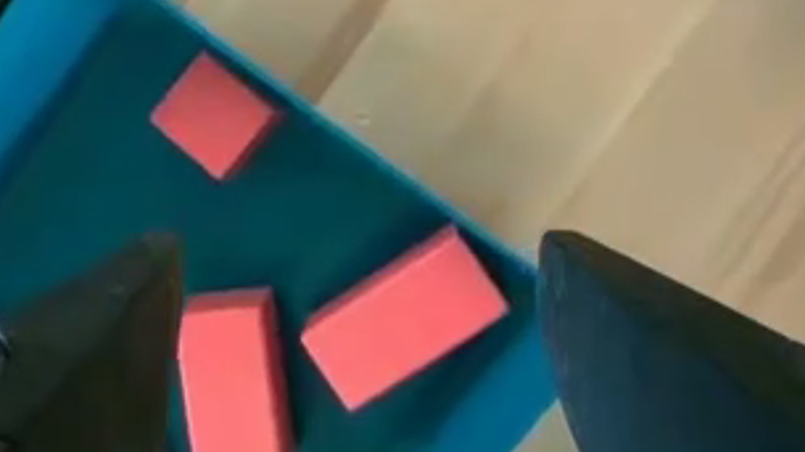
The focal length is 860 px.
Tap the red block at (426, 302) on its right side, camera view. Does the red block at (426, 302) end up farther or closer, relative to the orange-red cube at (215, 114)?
closer

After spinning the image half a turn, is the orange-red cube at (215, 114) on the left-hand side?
no

